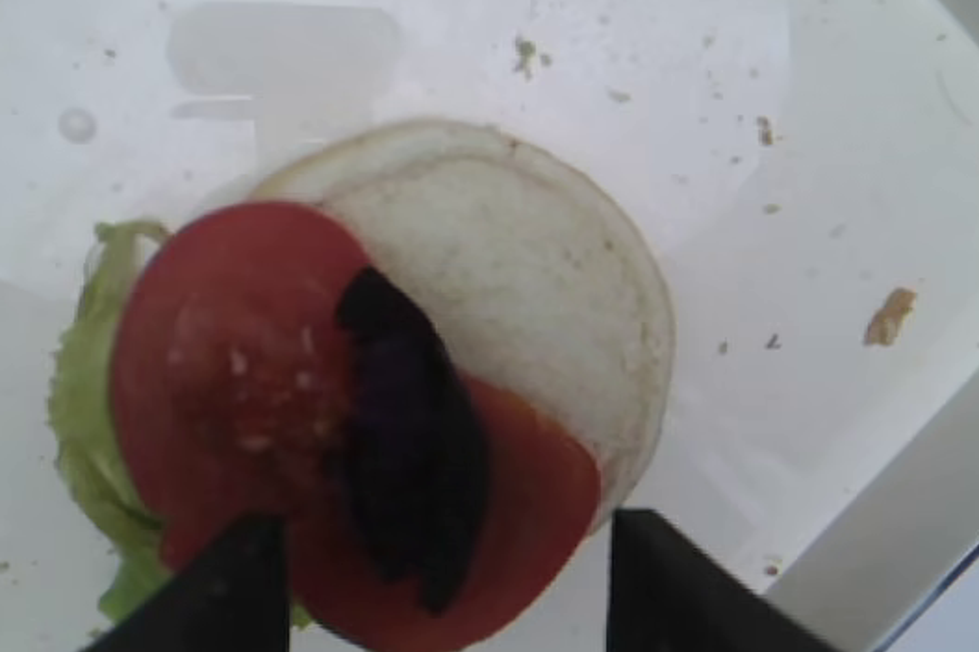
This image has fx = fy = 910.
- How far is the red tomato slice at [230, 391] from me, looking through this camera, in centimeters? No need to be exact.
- Along the camera's viewing axis, the red tomato slice at [230, 391] is 14 cm out.
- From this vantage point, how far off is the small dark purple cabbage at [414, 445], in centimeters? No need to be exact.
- Measured from the camera, the small dark purple cabbage at [414, 445] is 14 cm away.
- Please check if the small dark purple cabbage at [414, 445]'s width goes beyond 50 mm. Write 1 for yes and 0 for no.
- 0
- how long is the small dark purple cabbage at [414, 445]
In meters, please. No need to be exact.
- The real-world length of the small dark purple cabbage at [414, 445] comes to approximately 0.05 m.
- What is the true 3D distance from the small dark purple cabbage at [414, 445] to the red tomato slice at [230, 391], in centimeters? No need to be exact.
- Taking depth into account, the small dark purple cabbage at [414, 445] and the red tomato slice at [230, 391] are 3 cm apart.
